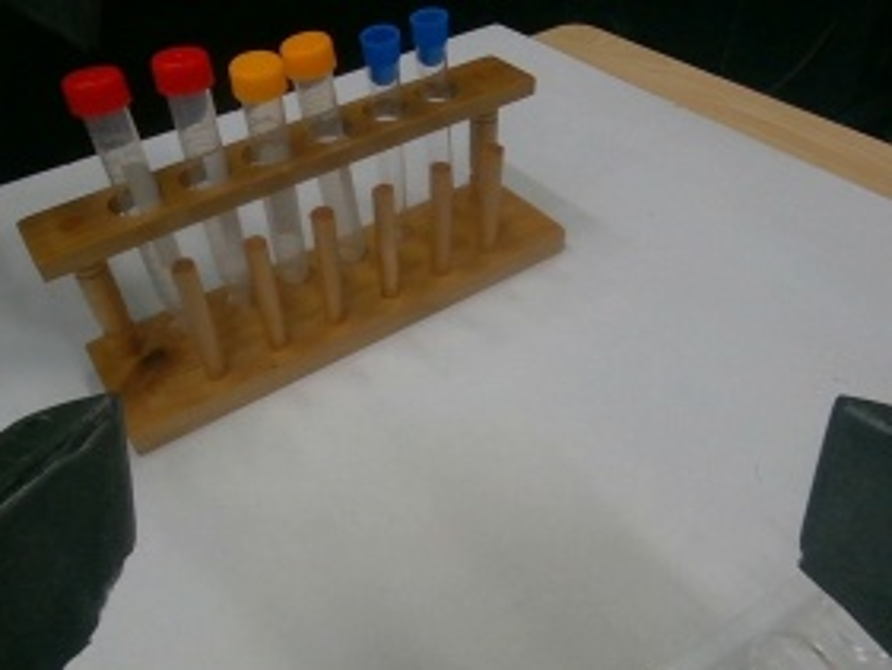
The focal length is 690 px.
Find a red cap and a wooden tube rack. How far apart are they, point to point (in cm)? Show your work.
Red cap: pixel (96, 87), depth: about 24.3 cm
Wooden tube rack: pixel (192, 363), depth: about 31.0 cm
Difference across the image: about 9.7 cm
Depth difference = 31.0 - 24.3 = 6.7 cm
Straight-line distance = sqrt(difference across the image^2 + depth difference^2) = sqrt(9.7^2 + 6.7^2) = 11.8 cm
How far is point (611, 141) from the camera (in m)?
0.452
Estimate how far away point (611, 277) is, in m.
0.357
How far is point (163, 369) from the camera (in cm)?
30.8
